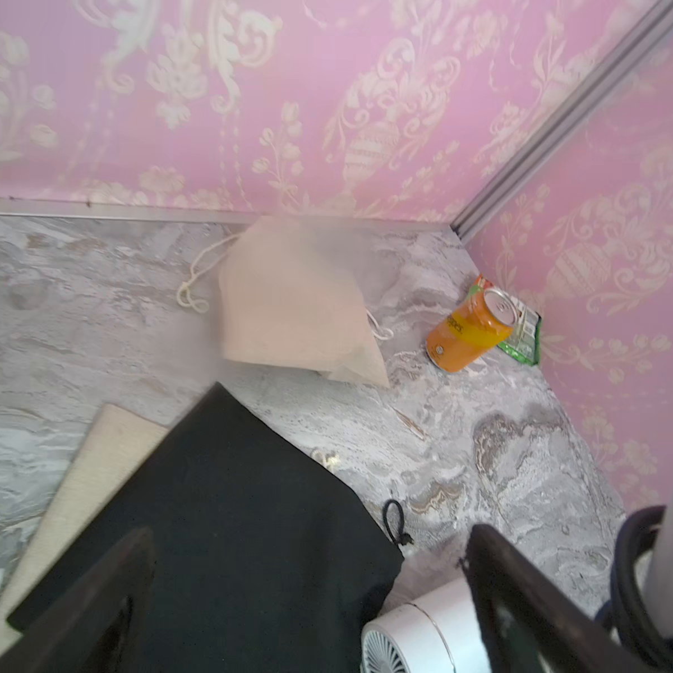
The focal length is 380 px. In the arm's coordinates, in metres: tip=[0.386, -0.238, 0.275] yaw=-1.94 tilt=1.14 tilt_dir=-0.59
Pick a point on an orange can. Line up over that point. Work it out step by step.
Orange can: pixel (479, 323)
Going straight down, the gripper lands at: (166, 595)
Gap right in the image ≈ 0.298 m
Gap up in the image ≈ 0.261 m
Image right, in the arm's axes = (cos(yaw), sin(yaw)) = (cos(-1.94), sin(-1.94)) = (-0.361, -0.933)
Image up, in the arm's axes = (-sin(yaw), cos(yaw)) = (0.933, -0.361)
Move = gap right × image right + gap up × image up = 0.298 × (-0.361, -0.933) + 0.261 × (0.933, -0.361) = (0.136, -0.372) m
Goal = tip + move = (0.386, -0.238) + (0.136, -0.372) = (0.522, -0.610) m
Length of the move = √(0.136² + (-0.372)²) = 0.396 m
Lined up already (within 0.02 m)? 0.396 ≥ 0.02, so no
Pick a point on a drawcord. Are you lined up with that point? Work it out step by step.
Drawcord: pixel (401, 538)
Going straight down, the gripper lands at: (166, 595)
Gap right in the image ≈ 0.218 m
Gap up in the image ≈ 0.049 m
Image right, in the arm's axes = (cos(yaw), sin(yaw)) = (cos(-1.94), sin(-1.94)) = (-0.361, -0.933)
Image up, in the arm's axes = (-sin(yaw), cos(yaw)) = (0.933, -0.361)
Move = gap right × image right + gap up × image up = 0.218 × (-0.361, -0.933) + 0.049 × (0.933, -0.361) = (-0.033, -0.221) m
Goal = tip + move = (0.386, -0.238) + (-0.033, -0.221) = (0.353, -0.459) m
Length of the move = √((-0.033)² + (-0.221)²) = 0.223 m
Lined up (within 0.02 m)? 0.223 ≥ 0.02, so no
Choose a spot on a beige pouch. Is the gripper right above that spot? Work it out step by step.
Beige pouch: pixel (296, 321)
Going straight down, the gripper lands at: (166, 595)
Gap right in the image ≈ 0.074 m
Gap up in the image ≈ 0.222 m
Image right, in the arm's axes = (cos(yaw), sin(yaw)) = (cos(-1.94), sin(-1.94)) = (-0.361, -0.933)
Image up, in the arm's axes = (-sin(yaw), cos(yaw)) = (0.933, -0.361)
Move = gap right × image right + gap up × image up = 0.074 × (-0.361, -0.933) + 0.222 × (0.933, -0.361) = (0.180, -0.149) m
Goal = tip + move = (0.386, -0.238) + (0.180, -0.149) = (0.566, -0.387) m
Length of the move = √(0.180² + (-0.149)²) = 0.234 m
Lined up (within 0.02 m)? 0.234 ≥ 0.02, so no
